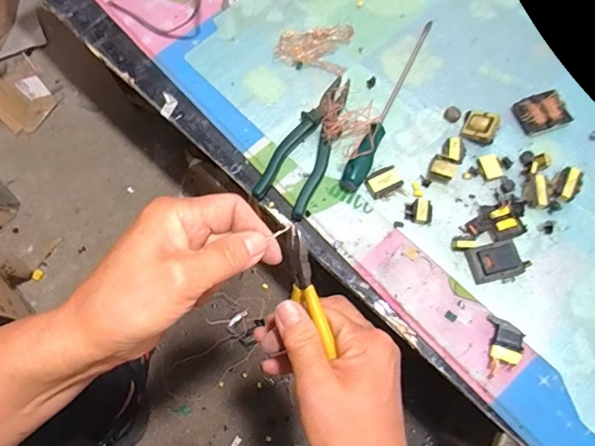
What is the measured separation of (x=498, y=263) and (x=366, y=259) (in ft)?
0.482

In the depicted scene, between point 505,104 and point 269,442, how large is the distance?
0.621 metres

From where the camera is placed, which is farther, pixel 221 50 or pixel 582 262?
pixel 221 50

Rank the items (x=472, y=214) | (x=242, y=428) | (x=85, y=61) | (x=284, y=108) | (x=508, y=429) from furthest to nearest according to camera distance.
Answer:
(x=85, y=61), (x=242, y=428), (x=284, y=108), (x=472, y=214), (x=508, y=429)

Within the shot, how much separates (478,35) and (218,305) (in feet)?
1.958

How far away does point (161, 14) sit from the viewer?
64.9 centimetres

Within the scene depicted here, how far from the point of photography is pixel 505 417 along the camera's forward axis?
46.3 cm

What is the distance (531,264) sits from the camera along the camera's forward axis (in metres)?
0.506

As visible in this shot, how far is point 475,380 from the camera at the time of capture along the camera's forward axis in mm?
474

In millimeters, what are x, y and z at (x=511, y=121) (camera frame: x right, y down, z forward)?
(281, -133, 574)

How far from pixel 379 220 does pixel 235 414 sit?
42.9 centimetres

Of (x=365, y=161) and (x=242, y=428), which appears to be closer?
(x=365, y=161)

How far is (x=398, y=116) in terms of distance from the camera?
581 mm

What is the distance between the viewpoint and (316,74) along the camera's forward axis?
1.989ft

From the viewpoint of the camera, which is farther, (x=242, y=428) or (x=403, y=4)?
(x=242, y=428)

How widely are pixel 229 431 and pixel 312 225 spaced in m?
0.409

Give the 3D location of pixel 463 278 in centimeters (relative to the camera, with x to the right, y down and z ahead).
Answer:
(19.3, 6.4, 50.9)

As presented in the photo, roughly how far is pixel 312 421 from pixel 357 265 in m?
0.295

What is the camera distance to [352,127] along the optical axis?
1.862 feet

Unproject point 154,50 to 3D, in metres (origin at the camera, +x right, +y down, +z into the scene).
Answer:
(-0.206, -0.249, 0.631)

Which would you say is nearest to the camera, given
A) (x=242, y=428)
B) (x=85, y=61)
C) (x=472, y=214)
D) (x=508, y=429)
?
(x=508, y=429)

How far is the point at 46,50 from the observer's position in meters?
0.994

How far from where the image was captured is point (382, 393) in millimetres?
245
